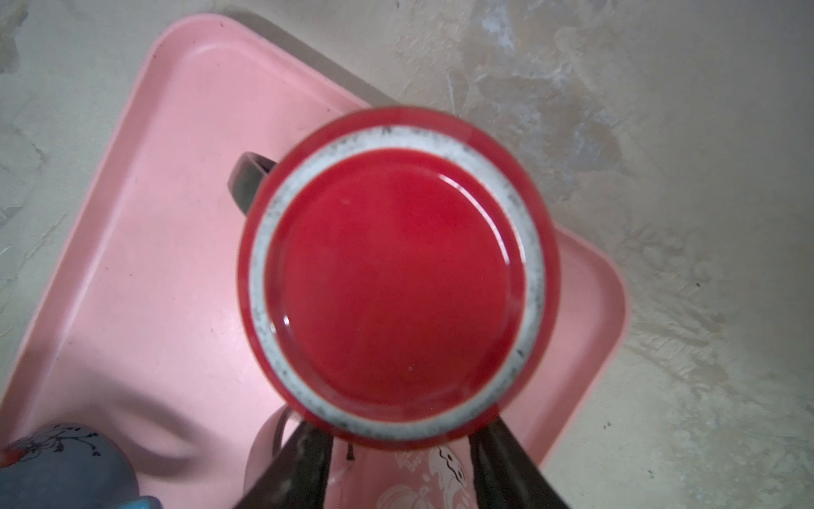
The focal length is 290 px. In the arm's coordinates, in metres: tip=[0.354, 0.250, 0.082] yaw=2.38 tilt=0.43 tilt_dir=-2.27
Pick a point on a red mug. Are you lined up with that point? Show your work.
Red mug: pixel (436, 195)
Spot straight below the gripper: (402, 342)
Error right in the image ≈ 0.009 m
Error up in the image ≈ 0.063 m
Image right, in the arm's axes = (cos(yaw), sin(yaw)) = (cos(2.38), sin(2.38)) = (-0.724, 0.690)
Image up, in the arm's axes = (-sin(yaw), cos(yaw)) = (-0.690, -0.724)
Move = error right · image right + error up · image up = 0.009 · (-0.724, 0.690) + 0.063 · (-0.690, -0.724) = (-0.050, -0.039) m
Target = tip + move = (0.354, 0.250) + (-0.050, -0.039) = (0.304, 0.211) m
Length of the move = √((-0.050)² + (-0.039)²) = 0.063 m
Lined up (within 0.02 m)? 0.063 ≥ 0.02, so no
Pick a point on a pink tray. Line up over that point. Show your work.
Pink tray: pixel (137, 363)
Spot straight below the gripper: (402, 342)
Error right in the image ≈ -0.152 m
Error up in the image ≈ -0.013 m
Image right, in the arm's axes = (cos(yaw), sin(yaw)) = (cos(2.38), sin(2.38)) = (-0.724, 0.690)
Image up, in the arm's axes = (-sin(yaw), cos(yaw)) = (-0.690, -0.724)
Move = error right · image right + error up · image up = -0.152 · (-0.724, 0.690) + (-0.013) · (-0.690, -0.724) = (0.119, -0.095) m
Target = tip + move = (0.354, 0.250) + (0.119, -0.095) = (0.473, 0.155) m
Length of the move = √(0.119² + (-0.095)²) = 0.152 m
Lined up before the move (within 0.02 m)? 0.152 ≥ 0.02, so no
